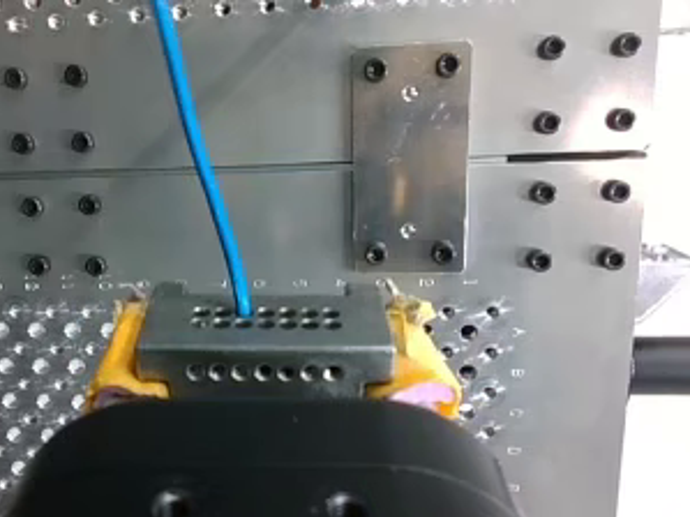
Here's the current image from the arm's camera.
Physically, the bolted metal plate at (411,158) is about 4.2 in in length.
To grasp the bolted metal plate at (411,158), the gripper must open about 2.1 in.
